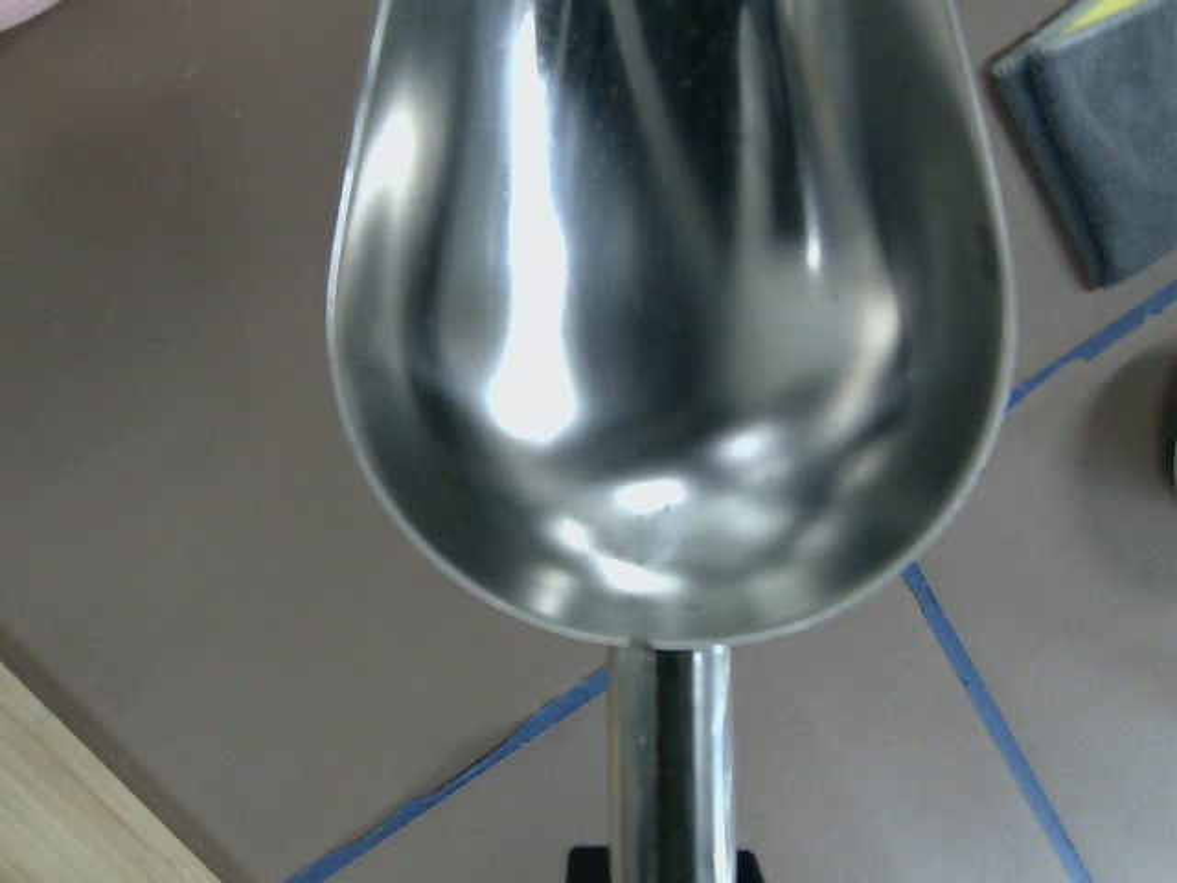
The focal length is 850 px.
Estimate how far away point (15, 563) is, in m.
0.340
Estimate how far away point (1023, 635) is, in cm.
43.2
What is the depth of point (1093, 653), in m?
0.441
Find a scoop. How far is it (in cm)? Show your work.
Pixel: (668, 304)
Endpoints: (352, 441), (990, 441)
Size in the image = 990 - 352 = 638 px
Real size: about 11.5 cm
Depth = focal length * real size / size in the image = 850 * 11.5 / 638 = 15.3 cm
